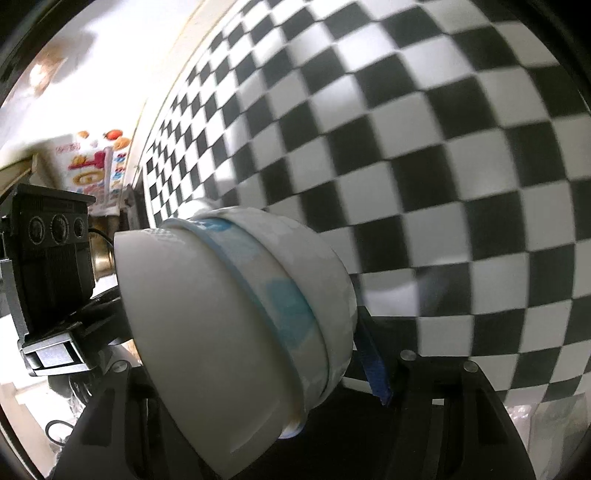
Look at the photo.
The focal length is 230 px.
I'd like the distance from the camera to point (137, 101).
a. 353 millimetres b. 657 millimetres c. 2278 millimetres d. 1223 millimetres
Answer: a.
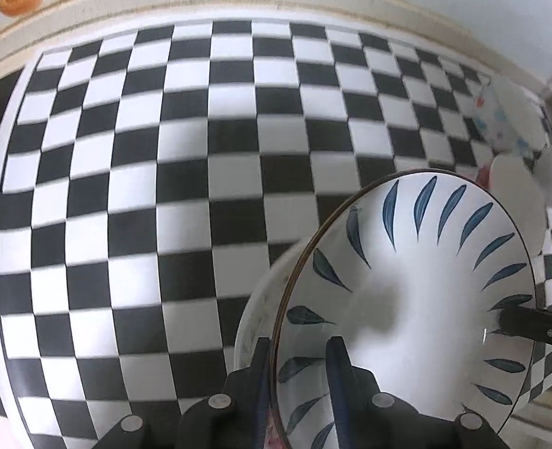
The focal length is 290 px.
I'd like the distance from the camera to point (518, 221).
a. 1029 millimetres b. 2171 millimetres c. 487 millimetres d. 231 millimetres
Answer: d.
